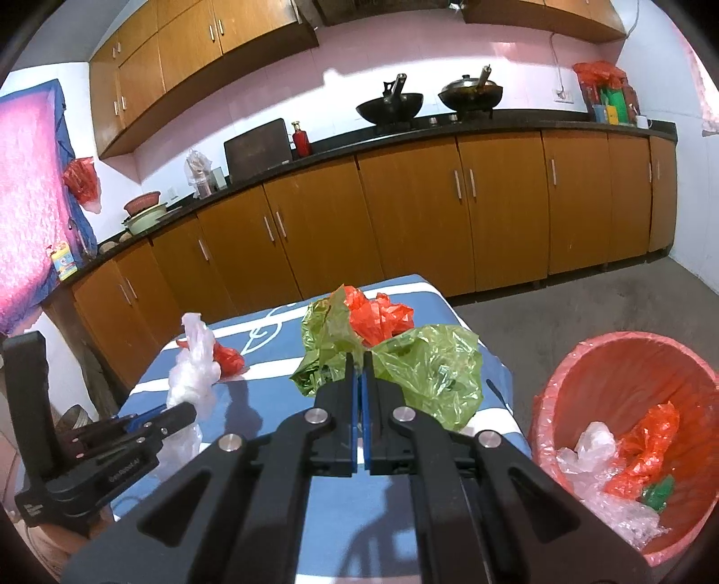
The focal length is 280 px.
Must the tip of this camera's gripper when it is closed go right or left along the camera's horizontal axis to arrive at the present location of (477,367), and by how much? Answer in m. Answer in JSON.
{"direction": "right", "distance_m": 0.064}

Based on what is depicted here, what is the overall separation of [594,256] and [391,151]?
1.079 metres

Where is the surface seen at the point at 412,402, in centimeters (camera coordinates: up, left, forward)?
(-5.4, -2.6, 12.6)

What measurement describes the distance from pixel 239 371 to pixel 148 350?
112.8 cm

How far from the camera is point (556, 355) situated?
765 mm

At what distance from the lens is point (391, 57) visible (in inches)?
43.24

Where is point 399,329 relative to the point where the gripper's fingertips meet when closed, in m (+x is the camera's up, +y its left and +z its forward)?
(-0.004, -0.045, 0.175)

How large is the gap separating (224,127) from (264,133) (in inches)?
12.53

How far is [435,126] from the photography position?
85.5cm

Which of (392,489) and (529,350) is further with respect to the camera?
(529,350)

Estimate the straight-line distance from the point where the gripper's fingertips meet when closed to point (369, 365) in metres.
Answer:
0.015

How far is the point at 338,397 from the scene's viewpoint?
9.5cm

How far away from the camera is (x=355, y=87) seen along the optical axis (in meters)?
1.211

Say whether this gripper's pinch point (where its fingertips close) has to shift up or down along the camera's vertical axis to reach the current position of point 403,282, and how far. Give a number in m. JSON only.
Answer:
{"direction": "up", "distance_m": 0.053}

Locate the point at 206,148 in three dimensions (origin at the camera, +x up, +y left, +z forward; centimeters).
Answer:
(94.5, 98.8, 142.0)

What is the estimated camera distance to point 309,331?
208mm

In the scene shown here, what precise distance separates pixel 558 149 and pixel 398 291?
39.53 inches

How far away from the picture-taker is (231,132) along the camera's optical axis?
53.99 inches

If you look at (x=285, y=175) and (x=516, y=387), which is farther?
(x=285, y=175)

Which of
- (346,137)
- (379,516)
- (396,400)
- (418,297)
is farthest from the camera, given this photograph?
(346,137)

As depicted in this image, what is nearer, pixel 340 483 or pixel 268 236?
pixel 340 483

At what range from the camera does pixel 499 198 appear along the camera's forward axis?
0.924 m

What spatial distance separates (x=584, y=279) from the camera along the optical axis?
1026mm

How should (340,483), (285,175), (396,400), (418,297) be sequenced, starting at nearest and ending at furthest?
1. (396,400)
2. (340,483)
3. (418,297)
4. (285,175)

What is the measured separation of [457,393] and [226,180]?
1.742 metres

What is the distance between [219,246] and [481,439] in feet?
4.200

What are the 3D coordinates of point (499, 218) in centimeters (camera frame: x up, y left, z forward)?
(29.4, -55.7, 96.2)
